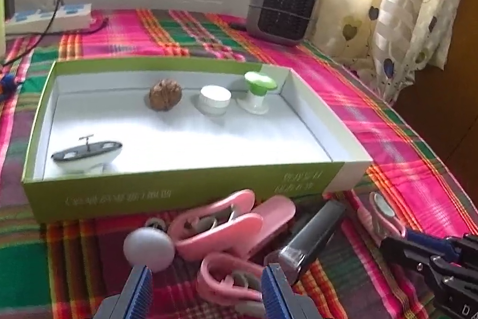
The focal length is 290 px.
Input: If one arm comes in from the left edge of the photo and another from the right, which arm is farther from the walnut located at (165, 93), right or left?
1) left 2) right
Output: 2) right
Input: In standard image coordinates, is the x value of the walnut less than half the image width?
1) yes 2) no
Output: 1) yes
